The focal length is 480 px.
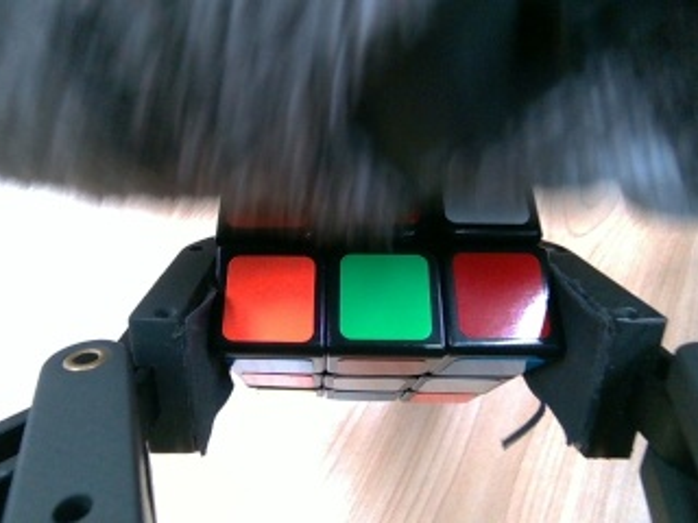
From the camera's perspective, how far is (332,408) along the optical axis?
199 mm

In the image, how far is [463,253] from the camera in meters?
0.089

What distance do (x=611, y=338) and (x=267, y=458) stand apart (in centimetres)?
15.3

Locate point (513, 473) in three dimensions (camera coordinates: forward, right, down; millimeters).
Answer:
(176, 60, 78)

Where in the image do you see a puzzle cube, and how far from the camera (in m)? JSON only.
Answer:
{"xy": [384, 312], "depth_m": 0.085}

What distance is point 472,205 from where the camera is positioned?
8.9cm

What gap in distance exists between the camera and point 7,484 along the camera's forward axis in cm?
6.0

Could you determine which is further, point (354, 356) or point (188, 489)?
point (188, 489)

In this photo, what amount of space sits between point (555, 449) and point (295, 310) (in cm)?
14.2

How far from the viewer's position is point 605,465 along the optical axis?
0.175m

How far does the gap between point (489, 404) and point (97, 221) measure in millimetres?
253

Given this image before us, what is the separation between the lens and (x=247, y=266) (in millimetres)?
88

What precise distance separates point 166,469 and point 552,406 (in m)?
0.163

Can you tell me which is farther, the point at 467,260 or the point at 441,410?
the point at 441,410

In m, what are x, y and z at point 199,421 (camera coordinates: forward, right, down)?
(0.078, -0.025, 0.027)

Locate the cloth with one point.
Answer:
[297,99]

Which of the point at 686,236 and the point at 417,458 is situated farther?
the point at 686,236

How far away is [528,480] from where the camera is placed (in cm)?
17.4

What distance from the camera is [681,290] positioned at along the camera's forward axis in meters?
0.214
